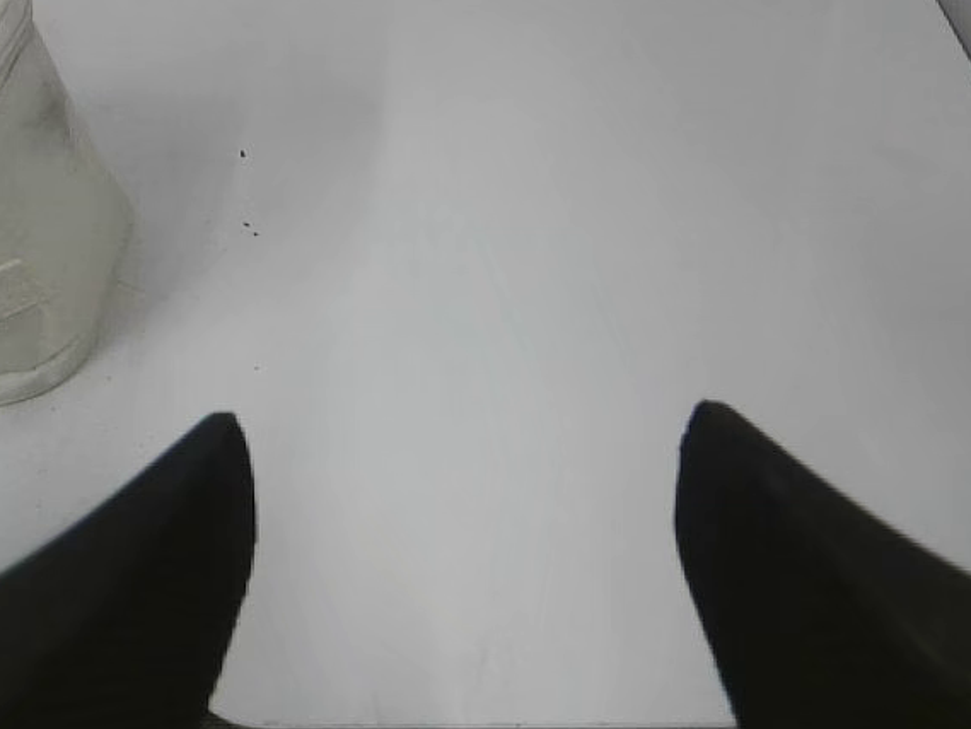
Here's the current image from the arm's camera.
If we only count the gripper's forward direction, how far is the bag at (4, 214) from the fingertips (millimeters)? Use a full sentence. Measured along the approach axis, the fingertips are short of the bag at (4, 214) by 238 millimeters.
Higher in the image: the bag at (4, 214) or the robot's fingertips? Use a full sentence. In the image, the bag at (4, 214) appears higher than the robot's fingertips.
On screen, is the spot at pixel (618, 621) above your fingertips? No.
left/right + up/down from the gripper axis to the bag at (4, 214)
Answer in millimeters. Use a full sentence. In the gripper's own frame, pointing the fingers straight at the bag at (4, 214) calls for a shift of 187 millimeters left and 38 millimeters down.
